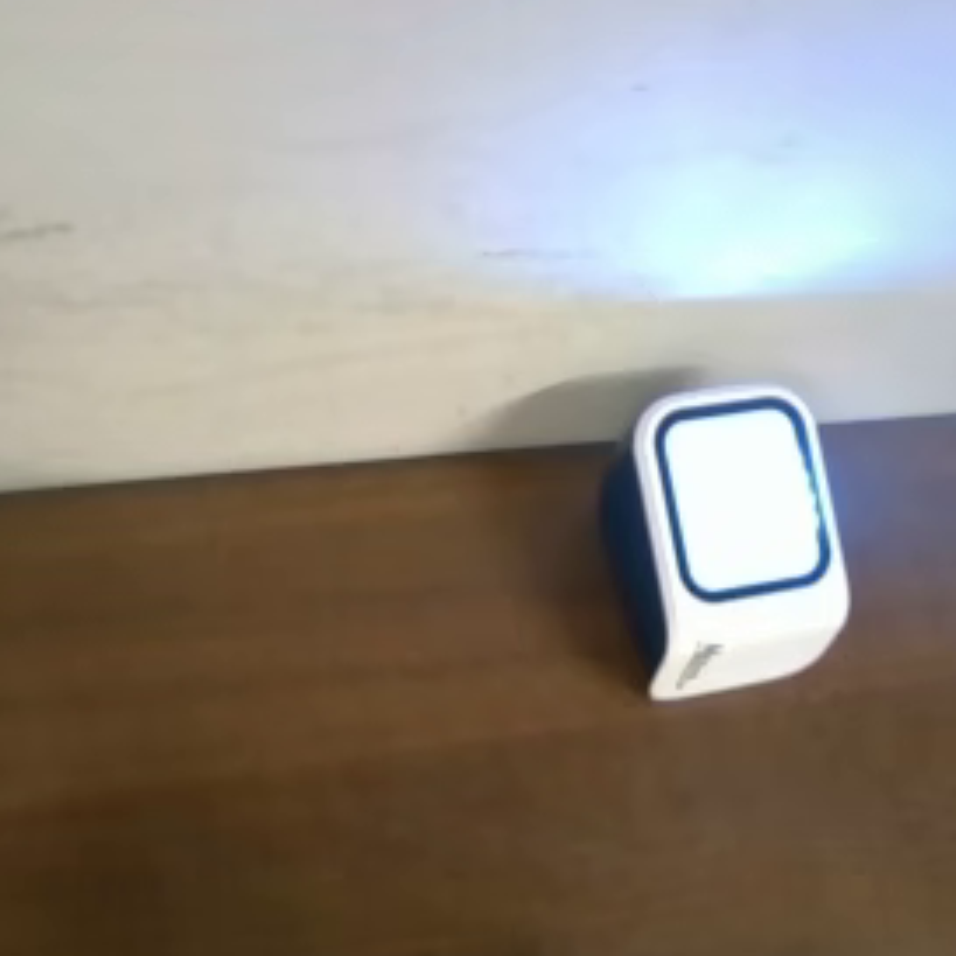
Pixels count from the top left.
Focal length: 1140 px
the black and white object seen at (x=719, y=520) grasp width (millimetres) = 100
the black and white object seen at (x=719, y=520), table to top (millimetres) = 89
